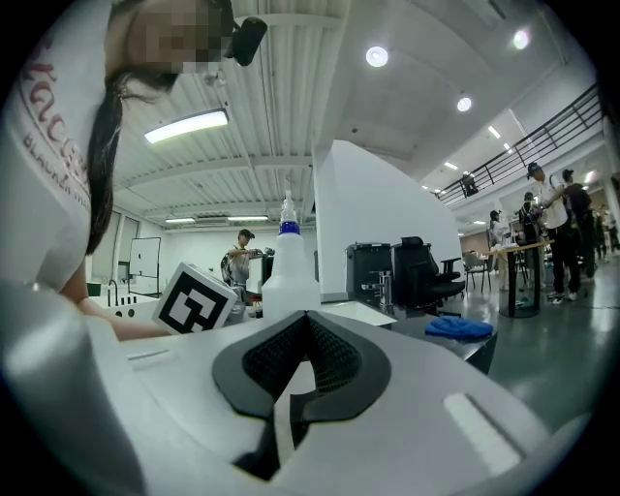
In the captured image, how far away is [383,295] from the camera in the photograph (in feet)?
2.136

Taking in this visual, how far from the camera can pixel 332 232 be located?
155.6 cm

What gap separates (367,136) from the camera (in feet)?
15.001

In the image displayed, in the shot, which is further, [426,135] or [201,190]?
[426,135]

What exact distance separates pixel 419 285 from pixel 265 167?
9.064ft

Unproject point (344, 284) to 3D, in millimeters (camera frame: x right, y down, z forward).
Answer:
(350, 409, 1478)

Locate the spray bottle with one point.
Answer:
(288,269)

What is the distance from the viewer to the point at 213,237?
391.2 cm

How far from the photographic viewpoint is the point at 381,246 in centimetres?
169.1

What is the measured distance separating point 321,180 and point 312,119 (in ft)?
2.749

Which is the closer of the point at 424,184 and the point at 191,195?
the point at 191,195

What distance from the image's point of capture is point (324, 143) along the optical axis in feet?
5.476

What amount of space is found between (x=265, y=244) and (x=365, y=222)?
279.5 centimetres

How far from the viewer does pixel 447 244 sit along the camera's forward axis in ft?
8.633

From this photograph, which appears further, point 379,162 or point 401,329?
point 379,162

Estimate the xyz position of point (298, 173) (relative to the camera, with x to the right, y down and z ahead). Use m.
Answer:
(-0.227, -1.353, 2.604)

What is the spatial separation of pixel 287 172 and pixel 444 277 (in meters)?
3.394

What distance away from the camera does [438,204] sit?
2826mm
